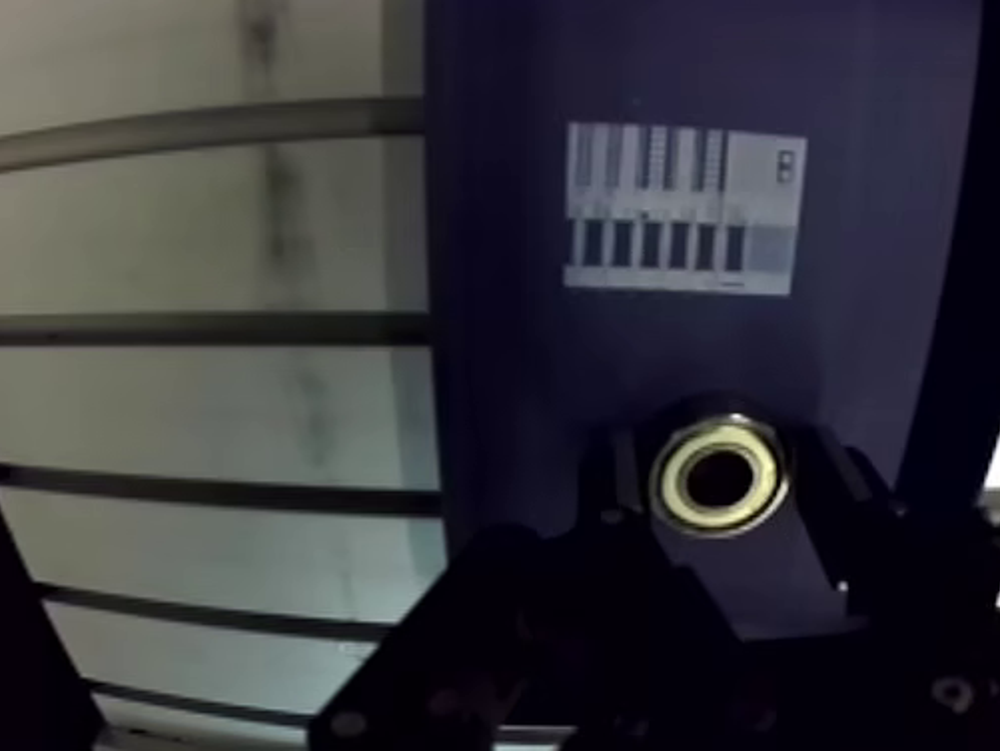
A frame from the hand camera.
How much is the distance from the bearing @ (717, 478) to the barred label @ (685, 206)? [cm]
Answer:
6.6cm.
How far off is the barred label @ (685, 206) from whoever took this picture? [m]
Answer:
0.158m.
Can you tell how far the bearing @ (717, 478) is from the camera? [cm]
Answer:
18.2cm.
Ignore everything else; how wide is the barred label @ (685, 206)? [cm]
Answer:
3.6cm.
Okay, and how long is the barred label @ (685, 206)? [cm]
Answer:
5.0cm.
